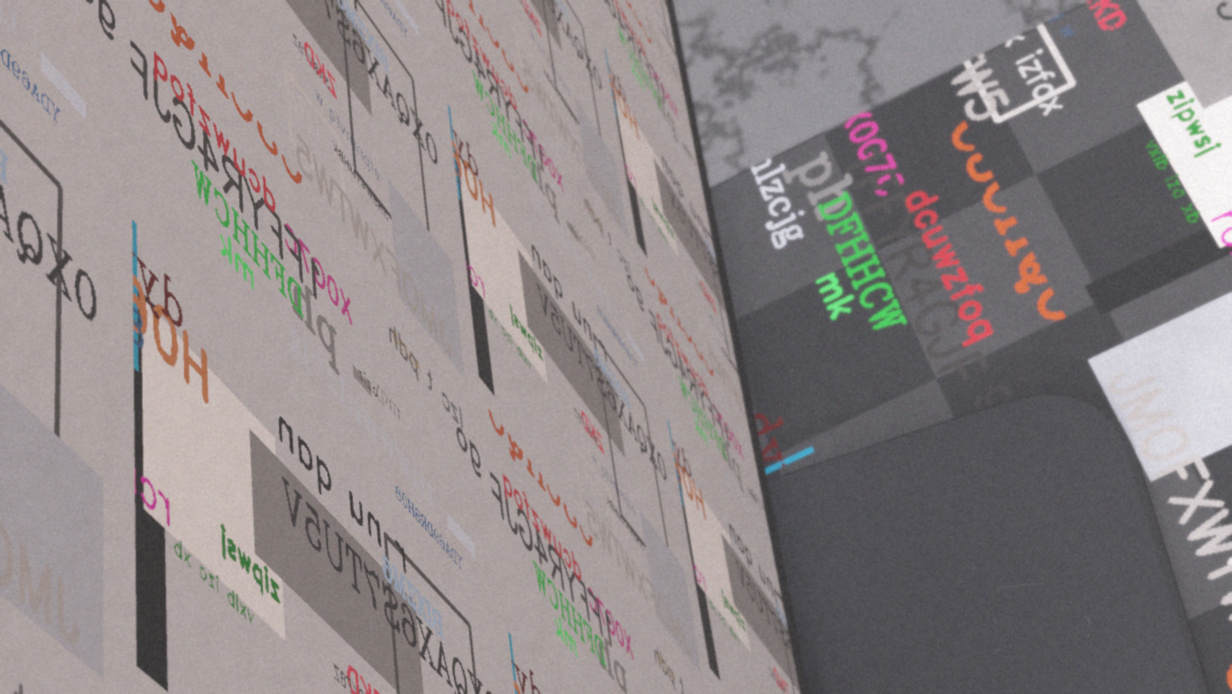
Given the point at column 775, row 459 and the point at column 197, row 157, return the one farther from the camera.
the point at column 775, row 459
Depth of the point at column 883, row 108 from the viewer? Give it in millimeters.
748 mm
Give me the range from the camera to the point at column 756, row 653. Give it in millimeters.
524 mm
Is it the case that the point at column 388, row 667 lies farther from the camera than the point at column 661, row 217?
no
